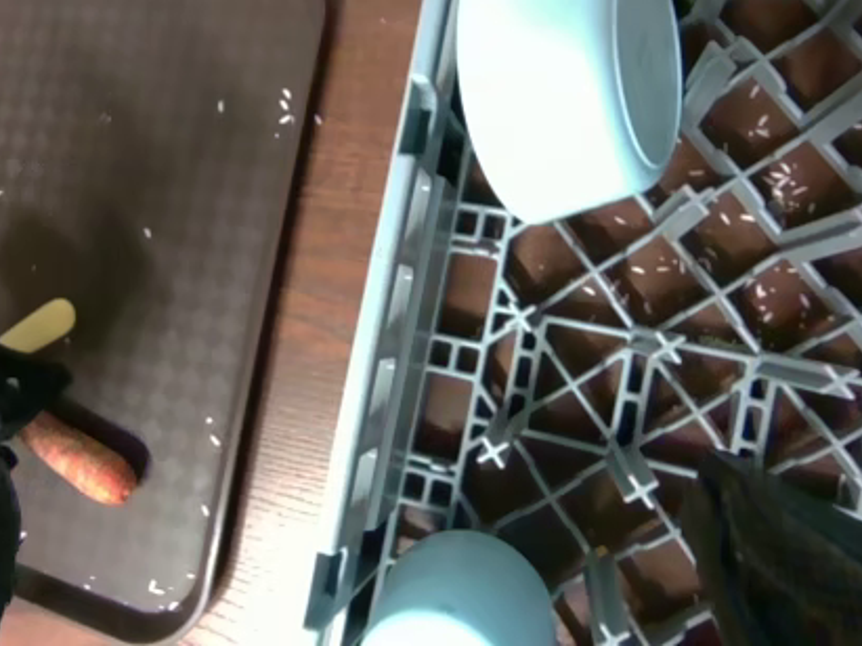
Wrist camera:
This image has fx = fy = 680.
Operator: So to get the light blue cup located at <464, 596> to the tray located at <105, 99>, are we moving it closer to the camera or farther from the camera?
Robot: farther
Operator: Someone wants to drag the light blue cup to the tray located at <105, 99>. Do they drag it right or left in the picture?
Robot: left
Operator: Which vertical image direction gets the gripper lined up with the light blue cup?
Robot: down
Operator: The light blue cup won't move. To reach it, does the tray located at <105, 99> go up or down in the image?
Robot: down
